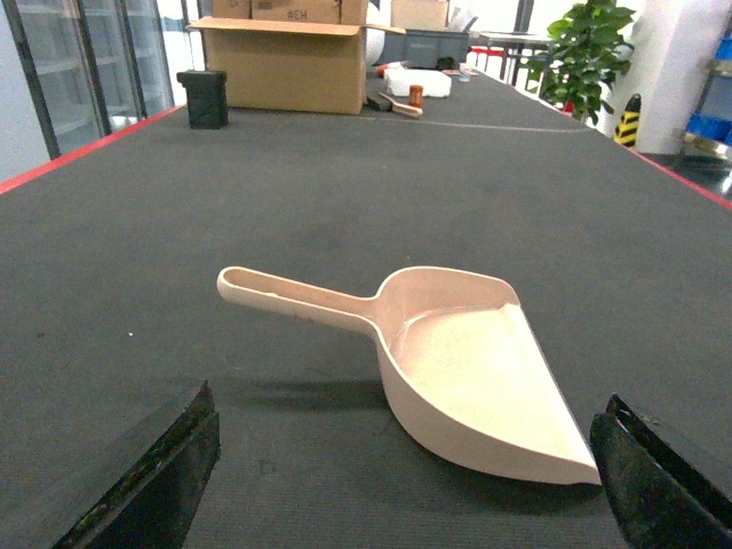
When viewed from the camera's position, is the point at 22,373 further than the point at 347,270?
No

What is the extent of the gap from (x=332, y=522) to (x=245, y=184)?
2.348ft

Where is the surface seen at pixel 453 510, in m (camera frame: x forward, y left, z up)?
(0.297, -0.049, -0.146)

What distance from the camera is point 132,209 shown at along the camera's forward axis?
0.72 meters

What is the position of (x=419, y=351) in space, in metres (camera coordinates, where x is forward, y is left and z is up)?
(0.427, -0.039, -0.061)

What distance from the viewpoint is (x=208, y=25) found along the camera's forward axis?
48.24 inches

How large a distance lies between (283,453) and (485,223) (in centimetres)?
52.1

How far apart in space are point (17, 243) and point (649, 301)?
0.80 m

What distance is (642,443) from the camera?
8.5cm

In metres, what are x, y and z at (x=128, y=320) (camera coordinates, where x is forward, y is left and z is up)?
(0.461, 0.251, -0.036)

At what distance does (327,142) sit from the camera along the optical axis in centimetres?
118.0

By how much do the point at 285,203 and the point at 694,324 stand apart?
61.3 cm

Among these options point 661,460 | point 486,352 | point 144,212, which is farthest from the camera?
point 144,212

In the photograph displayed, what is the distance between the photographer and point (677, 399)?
0.39m

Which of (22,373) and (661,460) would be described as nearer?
(661,460)

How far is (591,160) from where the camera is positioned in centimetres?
107.4

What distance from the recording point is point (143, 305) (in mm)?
486

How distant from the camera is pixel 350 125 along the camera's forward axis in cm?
136.8

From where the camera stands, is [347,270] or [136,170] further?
[136,170]

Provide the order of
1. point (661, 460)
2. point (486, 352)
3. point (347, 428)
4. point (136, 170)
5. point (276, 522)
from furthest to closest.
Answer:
point (136, 170), point (486, 352), point (347, 428), point (276, 522), point (661, 460)

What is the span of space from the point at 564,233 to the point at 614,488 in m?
0.67

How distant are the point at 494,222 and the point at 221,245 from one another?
1.372 ft

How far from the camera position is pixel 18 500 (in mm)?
286
